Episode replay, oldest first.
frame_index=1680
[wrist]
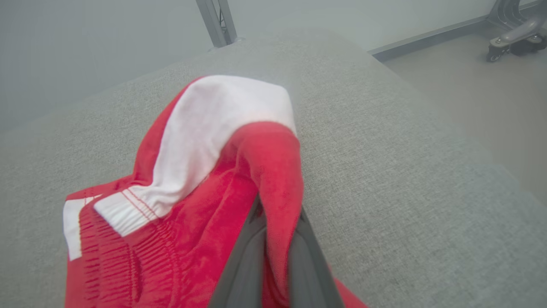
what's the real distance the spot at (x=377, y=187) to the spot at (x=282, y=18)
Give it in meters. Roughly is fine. 0.56
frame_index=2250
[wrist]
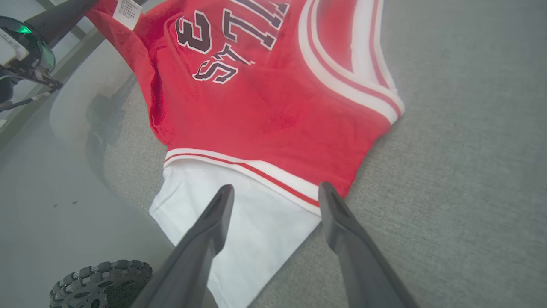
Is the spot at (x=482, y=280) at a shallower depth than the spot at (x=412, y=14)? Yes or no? Yes
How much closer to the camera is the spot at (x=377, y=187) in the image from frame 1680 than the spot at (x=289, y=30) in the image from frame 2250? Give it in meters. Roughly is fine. 0.04
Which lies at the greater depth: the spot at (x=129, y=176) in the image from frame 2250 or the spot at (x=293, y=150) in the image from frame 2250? spot at (x=129, y=176) in the image from frame 2250
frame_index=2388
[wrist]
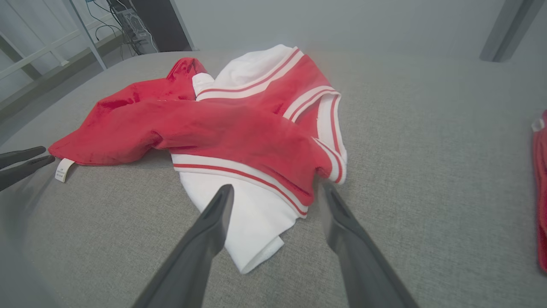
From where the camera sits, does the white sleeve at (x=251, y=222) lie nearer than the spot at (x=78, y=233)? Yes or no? Yes
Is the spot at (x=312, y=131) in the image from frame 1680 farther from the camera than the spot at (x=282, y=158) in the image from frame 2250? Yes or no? Yes
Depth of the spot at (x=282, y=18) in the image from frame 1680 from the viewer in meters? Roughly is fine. 0.56
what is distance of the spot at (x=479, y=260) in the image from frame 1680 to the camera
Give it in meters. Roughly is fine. 0.12
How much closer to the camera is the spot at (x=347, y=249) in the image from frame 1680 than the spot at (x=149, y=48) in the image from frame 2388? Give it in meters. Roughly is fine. 1.05
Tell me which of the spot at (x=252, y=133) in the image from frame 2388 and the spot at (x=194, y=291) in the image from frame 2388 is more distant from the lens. spot at (x=252, y=133) in the image from frame 2388
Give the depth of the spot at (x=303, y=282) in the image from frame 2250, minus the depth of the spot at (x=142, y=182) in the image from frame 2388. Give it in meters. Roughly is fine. -0.11
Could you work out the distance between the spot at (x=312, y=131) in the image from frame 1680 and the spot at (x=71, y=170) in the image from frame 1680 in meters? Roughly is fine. 0.23
